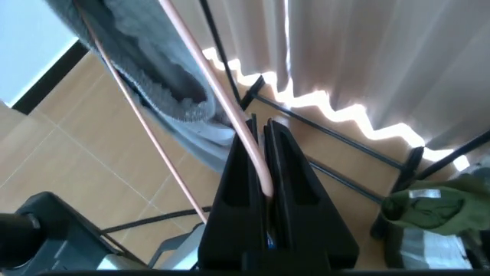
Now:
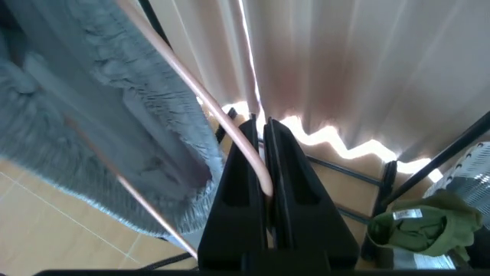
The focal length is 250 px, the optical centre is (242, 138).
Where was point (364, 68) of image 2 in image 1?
[405, 44]
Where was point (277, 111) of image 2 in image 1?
[306, 84]
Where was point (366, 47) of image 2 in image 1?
[411, 21]
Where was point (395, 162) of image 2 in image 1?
[422, 148]
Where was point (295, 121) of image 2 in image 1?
[323, 96]
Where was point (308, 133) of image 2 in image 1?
[334, 109]
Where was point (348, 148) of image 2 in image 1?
[375, 128]
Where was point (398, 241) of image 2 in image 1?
[410, 218]
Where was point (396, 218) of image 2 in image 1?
[412, 196]
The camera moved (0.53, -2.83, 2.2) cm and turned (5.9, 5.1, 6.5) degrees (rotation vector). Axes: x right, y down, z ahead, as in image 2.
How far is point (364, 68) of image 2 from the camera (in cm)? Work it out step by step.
Same point in image 1: (405, 44)
Lens distortion: small
Without the rotation = (405, 44) rotated by (-5.9, -5.1, -6.5) degrees = (361, 61)
Parallax in y = 61 - 68 = -7 px, too small to triangulate
Estimated depth ~ 73.8 cm
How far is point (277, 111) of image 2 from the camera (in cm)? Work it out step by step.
Same point in image 1: (306, 84)
Lens distortion: small
Without the rotation = (306, 84) rotated by (-5.9, -5.1, -6.5) degrees = (277, 106)
Parallax in y = 106 - 111 = -5 px, too small to triangulate
Estimated depth ~ 109.3 cm
